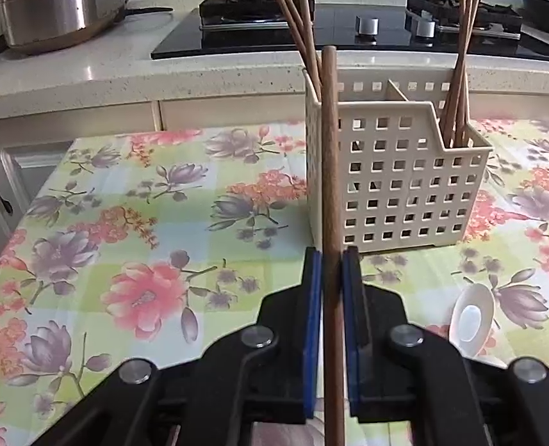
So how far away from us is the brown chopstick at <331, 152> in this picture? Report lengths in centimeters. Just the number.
12.2
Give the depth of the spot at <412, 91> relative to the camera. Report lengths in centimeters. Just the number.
32.5
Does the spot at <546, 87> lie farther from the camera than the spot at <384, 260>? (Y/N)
Y
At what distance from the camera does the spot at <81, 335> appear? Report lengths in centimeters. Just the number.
28.8
